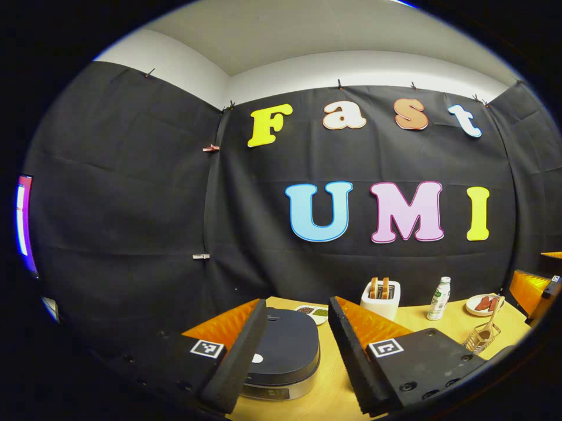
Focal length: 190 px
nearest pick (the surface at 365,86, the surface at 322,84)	surface at 365,86
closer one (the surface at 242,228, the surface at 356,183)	surface at 356,183
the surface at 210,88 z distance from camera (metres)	1.183
